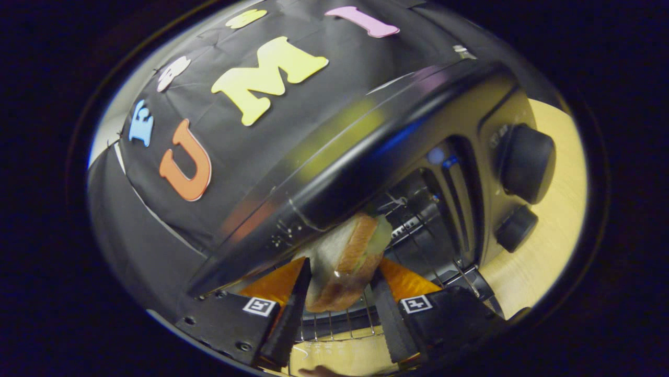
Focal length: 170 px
> In this picture, how far from the camera is pixel column 249, row 143, in cm? Round it.
46 centimetres
> How far away from the viewer does pixel column 264, row 100 sit, in cm? Round it.
42 centimetres
> Q: distance between pixel column 199, row 145 and pixel column 253, row 84, in cm? Round it.
32 centimetres
> Length of the straight line joining pixel column 249, row 143 and pixel column 264, row 100, in cm? Round it.
17 centimetres
> Pixel column 244, row 79 to pixel column 295, row 141, how far, in cm? Round it.
35 centimetres
> I'd like the distance from the camera to pixel column 253, row 84. I need it in cm. Round it.
39 centimetres
> What depth would a depth sensor at the camera report for pixel column 295, row 141, in cm? Round it.
46 centimetres
